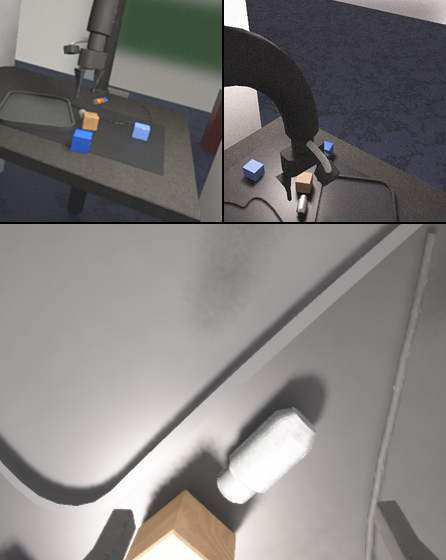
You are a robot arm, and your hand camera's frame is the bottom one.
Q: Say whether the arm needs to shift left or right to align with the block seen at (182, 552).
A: Left.
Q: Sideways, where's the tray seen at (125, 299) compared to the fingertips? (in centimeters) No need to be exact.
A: 6 cm to the left.
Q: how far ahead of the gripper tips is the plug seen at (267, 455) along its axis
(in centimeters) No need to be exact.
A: 5 cm.
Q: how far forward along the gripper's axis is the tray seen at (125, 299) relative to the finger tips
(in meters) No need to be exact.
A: 0.07 m.
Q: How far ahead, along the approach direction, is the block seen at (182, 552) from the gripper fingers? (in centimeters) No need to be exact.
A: 3 cm.
